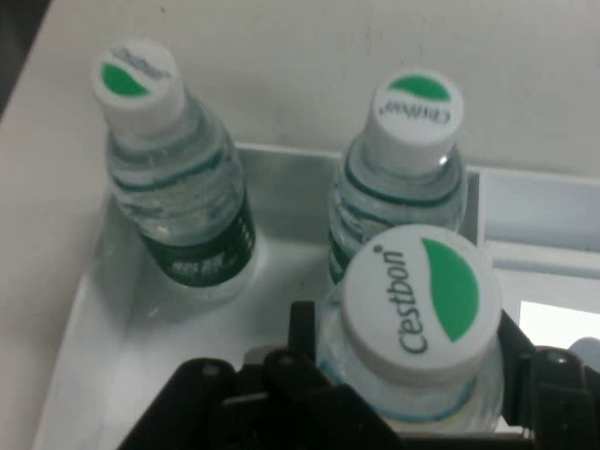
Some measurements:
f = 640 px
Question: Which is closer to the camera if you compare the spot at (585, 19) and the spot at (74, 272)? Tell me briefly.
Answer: The spot at (74, 272), I think.

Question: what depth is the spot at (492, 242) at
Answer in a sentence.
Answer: It's roughly 12.6 inches from the lens.

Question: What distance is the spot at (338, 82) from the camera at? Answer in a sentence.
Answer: The spot at (338, 82) sits about 18.2 inches away.

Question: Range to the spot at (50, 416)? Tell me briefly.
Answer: Maybe 11.4 inches.

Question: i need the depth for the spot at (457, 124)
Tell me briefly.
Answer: Close to 8.6 inches.

